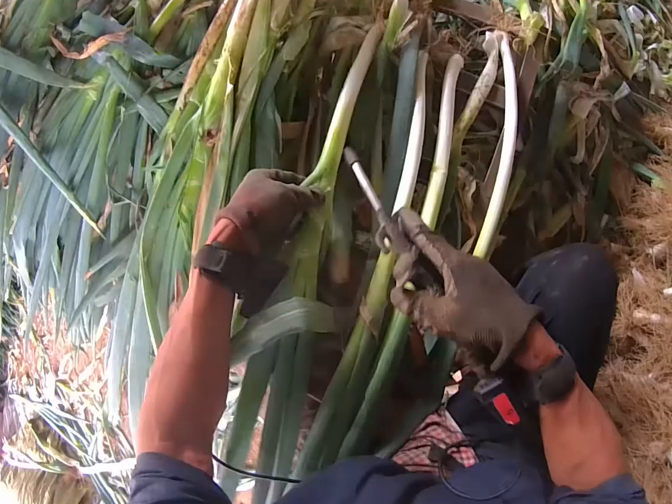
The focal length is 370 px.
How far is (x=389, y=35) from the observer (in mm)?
505

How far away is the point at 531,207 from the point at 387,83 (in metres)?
0.458

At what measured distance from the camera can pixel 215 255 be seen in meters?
0.339

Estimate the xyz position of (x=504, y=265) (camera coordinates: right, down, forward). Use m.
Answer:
(0.390, 0.034, 0.784)

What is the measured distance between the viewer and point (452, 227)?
514 mm

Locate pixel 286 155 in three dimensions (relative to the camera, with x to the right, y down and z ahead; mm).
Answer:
(-73, -144, 534)

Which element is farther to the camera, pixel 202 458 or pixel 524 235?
pixel 524 235

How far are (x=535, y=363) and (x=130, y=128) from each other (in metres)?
0.605

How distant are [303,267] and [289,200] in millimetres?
82

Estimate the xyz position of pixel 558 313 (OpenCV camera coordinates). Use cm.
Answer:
(22.4, 6.3, 31.6)

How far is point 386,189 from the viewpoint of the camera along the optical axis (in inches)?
20.12

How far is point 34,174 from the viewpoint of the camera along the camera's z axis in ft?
1.426

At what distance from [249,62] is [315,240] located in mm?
270

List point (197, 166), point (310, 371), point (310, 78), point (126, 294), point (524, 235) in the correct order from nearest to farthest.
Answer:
point (310, 371)
point (197, 166)
point (126, 294)
point (310, 78)
point (524, 235)

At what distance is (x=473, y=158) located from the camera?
0.757 metres

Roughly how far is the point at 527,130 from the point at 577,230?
27.4cm

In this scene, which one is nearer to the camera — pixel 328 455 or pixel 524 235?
pixel 328 455

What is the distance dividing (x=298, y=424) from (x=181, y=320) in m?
0.178

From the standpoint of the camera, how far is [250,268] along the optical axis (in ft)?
1.247

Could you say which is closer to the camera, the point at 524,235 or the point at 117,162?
the point at 117,162

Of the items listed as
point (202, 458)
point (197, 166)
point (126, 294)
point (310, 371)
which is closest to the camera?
point (202, 458)

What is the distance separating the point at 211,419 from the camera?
11.90 inches

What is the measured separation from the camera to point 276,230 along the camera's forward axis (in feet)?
1.288
